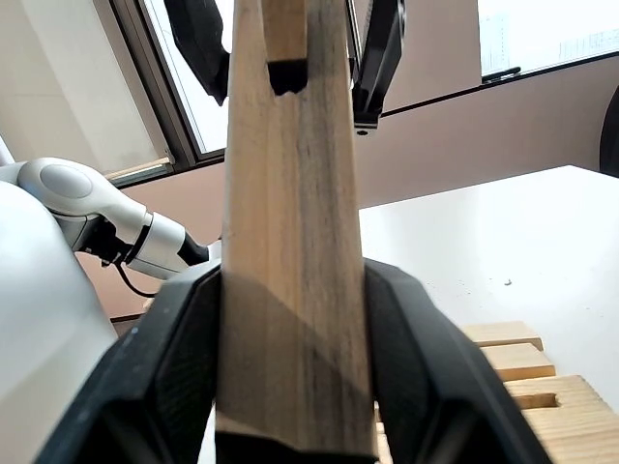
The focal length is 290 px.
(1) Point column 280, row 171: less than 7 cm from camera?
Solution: no
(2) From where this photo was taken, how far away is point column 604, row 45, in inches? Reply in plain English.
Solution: Point column 604, row 45 has a depth from the camera of 47.3 in.
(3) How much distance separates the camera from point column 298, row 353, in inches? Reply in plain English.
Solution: In this image, the depth of point column 298, row 353 is roughly 3.0 in.
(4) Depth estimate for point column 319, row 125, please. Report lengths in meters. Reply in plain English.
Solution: Point column 319, row 125 is at a depth of 0.098 m.
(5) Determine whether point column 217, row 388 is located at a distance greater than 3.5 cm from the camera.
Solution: yes
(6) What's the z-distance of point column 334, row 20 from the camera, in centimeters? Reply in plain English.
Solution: The camera sees point column 334, row 20 at a depth of 10.9 cm.
